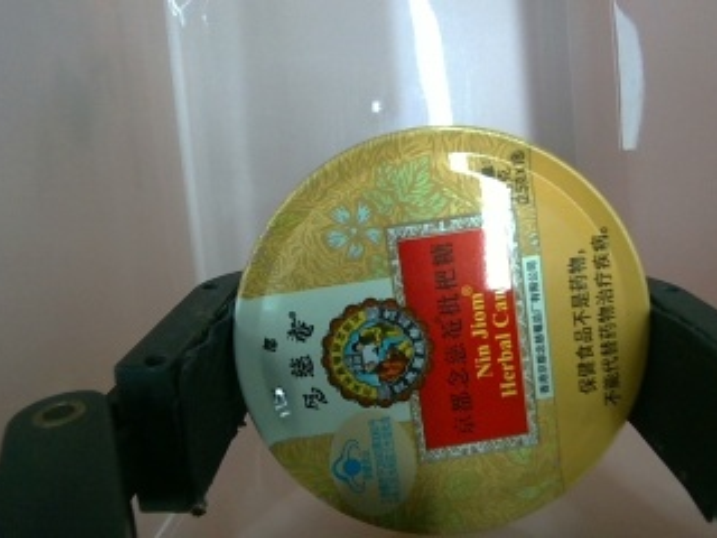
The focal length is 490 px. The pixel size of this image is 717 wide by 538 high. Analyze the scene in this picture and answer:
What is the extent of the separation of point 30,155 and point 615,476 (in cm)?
24.8

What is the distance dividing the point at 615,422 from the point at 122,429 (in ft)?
0.247

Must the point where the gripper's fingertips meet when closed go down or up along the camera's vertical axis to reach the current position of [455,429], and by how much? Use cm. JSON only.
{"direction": "down", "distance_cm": 2.0}

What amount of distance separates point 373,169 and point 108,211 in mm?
136

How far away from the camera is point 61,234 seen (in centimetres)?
17.8

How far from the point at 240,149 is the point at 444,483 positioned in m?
0.134

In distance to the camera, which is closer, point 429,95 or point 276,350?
point 276,350

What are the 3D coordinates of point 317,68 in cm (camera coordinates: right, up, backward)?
(-1.4, 7.1, -17.3)

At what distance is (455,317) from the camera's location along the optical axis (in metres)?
0.077

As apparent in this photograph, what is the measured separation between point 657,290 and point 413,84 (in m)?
0.121

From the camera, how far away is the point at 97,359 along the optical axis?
18.1 centimetres

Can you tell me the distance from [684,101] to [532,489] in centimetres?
16.9

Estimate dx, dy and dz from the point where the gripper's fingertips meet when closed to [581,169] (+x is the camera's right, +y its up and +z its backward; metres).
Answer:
(0.067, 0.044, -0.065)

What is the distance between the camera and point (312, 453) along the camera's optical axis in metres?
0.080

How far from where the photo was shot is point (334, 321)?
0.078m

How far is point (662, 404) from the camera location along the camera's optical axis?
0.248ft

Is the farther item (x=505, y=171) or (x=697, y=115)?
(x=697, y=115)

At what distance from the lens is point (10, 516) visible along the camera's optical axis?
4.9 cm

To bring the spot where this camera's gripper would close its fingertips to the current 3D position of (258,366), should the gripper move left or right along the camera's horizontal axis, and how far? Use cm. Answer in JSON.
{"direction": "left", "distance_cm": 3.2}

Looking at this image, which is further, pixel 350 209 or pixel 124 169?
pixel 124 169

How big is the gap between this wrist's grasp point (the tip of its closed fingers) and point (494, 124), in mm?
94

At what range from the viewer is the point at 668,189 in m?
0.179

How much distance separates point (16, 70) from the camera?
172 mm

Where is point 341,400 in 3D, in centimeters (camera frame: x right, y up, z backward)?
(-0.3, -2.1, -7.9)

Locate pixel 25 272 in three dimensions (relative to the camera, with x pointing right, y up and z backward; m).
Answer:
(-0.117, -0.001, -0.178)
